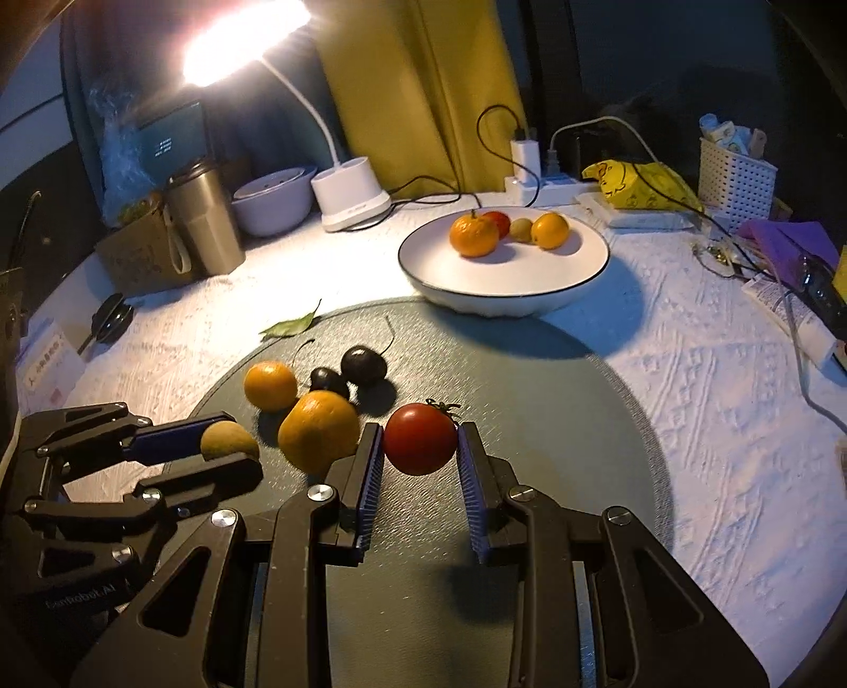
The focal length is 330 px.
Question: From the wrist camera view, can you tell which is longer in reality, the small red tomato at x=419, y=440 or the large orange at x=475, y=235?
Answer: The large orange.

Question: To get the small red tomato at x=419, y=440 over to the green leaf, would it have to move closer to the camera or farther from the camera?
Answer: Farther.

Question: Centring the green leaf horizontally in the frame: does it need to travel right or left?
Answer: Right.

